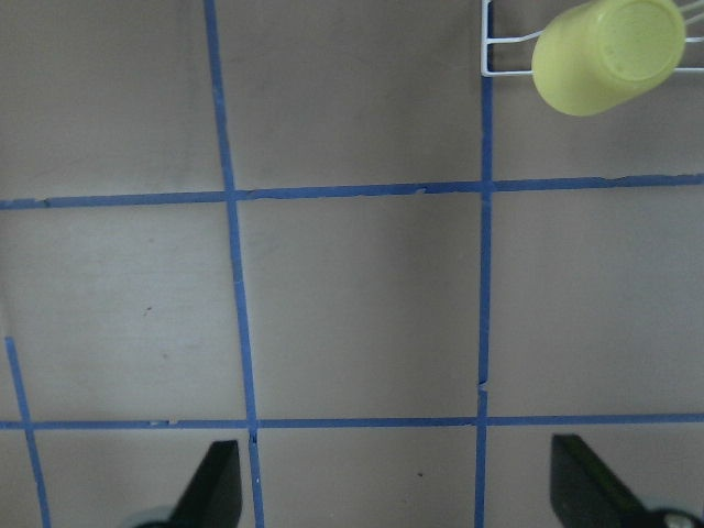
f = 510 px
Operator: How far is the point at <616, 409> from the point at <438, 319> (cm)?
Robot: Estimated: 20.5 cm.
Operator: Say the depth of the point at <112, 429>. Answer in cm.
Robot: It's about 54.5 cm away.
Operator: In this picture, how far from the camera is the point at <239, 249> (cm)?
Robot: 49.3 cm or so.
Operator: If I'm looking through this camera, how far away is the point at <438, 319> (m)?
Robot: Approximately 0.501 m.
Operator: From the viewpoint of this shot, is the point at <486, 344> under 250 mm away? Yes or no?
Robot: no
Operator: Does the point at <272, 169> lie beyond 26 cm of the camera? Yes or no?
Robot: yes
